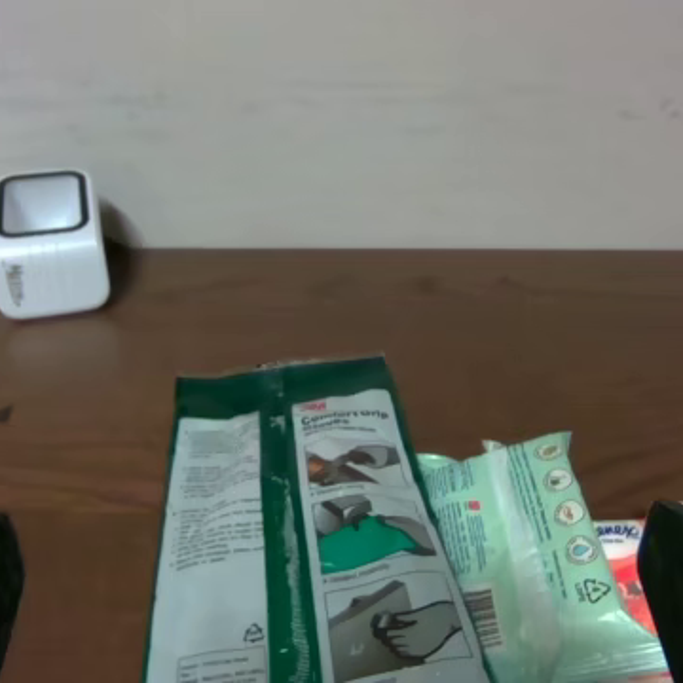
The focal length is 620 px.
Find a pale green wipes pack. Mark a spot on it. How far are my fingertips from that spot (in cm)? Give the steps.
Where the fingertips would meet: at (317, 565), depth ≈ 9.5 cm
Pale green wipes pack: at (558, 628), depth ≈ 22.7 cm
Forward = object depth − fingertip depth = 22.7 − 9.5 = 13.2 cm
Right of the fingertips ≈ 8.9 cm
Down from the fingertips ≈ 7.3 cm
Distance = √(forward² + right² + down²) = √(13.2² + 8.9² + 7.3²) = 17.5 cm
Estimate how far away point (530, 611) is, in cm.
23.7
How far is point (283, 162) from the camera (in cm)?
56.7
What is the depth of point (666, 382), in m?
0.424
